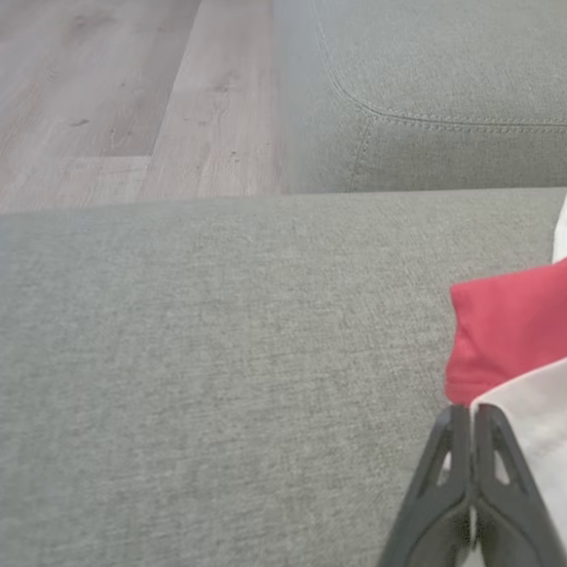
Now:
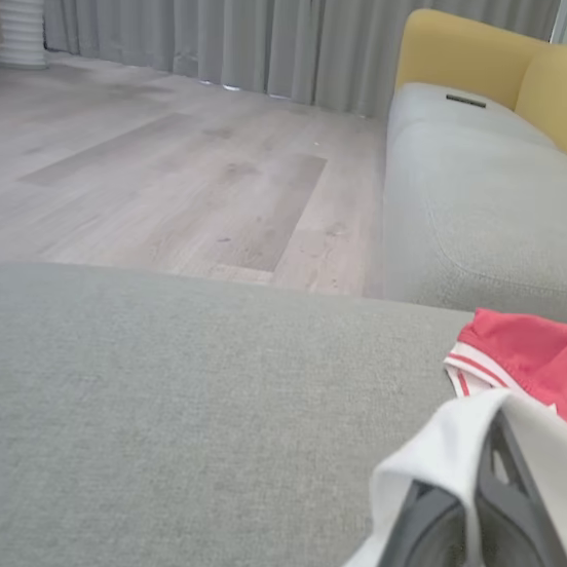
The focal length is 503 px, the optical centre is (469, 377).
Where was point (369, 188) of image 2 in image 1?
[263, 18]
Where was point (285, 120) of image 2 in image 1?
out of view
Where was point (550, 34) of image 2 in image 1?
out of view
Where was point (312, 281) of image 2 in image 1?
[205, 160]
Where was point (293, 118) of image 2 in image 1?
out of view
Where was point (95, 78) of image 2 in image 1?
out of view
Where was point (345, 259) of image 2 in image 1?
[245, 121]
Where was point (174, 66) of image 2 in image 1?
out of view
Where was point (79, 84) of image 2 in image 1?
out of view
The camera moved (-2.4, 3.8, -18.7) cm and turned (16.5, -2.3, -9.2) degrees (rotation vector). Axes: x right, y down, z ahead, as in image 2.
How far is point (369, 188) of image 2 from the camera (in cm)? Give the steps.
In image 1: (263, 18)
Lens distortion: too large to triangulate
Depth by eye ≈ 196.3 cm
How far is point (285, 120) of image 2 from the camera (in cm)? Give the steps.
In image 1: out of view, so can't triangulate
Depth by eye ≈ 264.4 cm
